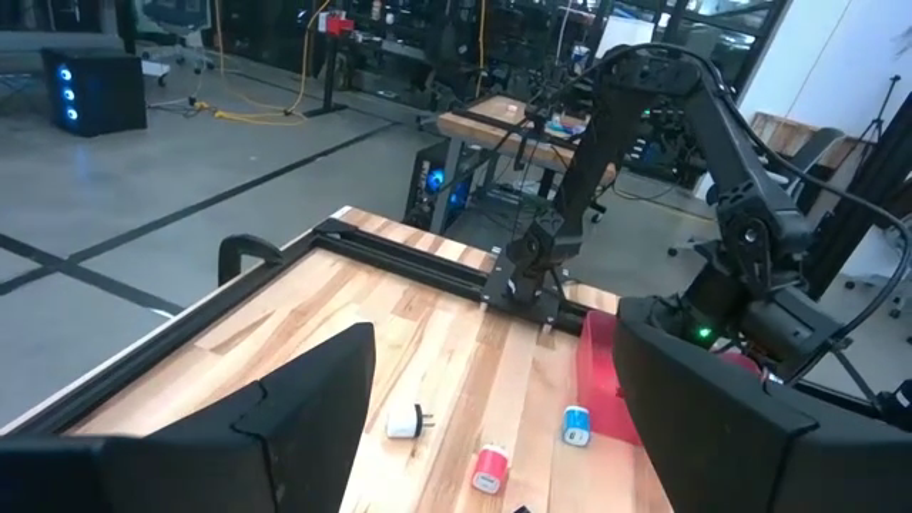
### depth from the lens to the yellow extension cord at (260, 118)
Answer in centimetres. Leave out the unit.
447.4

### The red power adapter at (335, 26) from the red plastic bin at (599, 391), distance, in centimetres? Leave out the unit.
499.4

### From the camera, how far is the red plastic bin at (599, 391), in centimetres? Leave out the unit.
55.5

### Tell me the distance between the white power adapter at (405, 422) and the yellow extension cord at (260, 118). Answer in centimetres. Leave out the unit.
465.6

